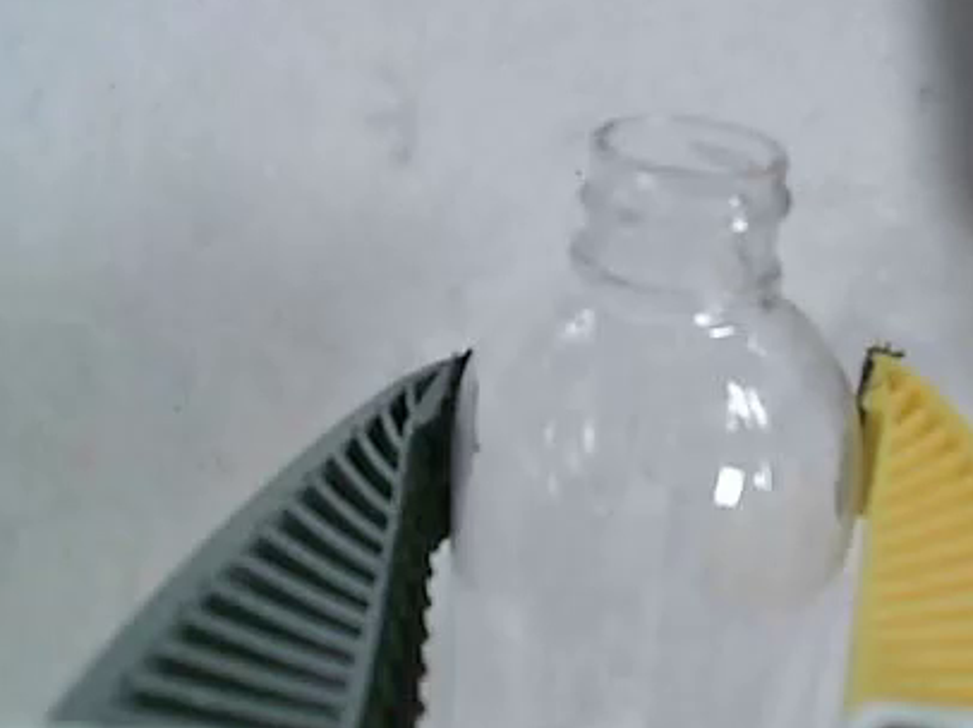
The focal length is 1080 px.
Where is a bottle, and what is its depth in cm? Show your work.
Location: (660, 449)
Edges: (455, 451), (855, 471)
Apparent size = sqrt((855 - 455)^2 + (471 - 451)^2) = 400 px
Real size: about 4.7 cm
Depth = focal length * real size / apparent size = 1080 * 4.7 / 400 = 12.7 cm
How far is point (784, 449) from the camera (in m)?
0.124
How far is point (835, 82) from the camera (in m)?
0.266
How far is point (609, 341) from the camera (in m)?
0.127
